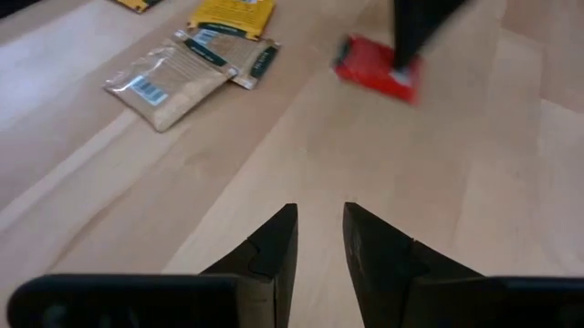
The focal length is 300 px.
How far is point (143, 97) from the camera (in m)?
0.20
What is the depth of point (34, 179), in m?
0.17
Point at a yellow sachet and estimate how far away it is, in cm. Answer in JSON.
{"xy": [232, 15], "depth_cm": 26.3}
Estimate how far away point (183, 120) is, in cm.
20.5
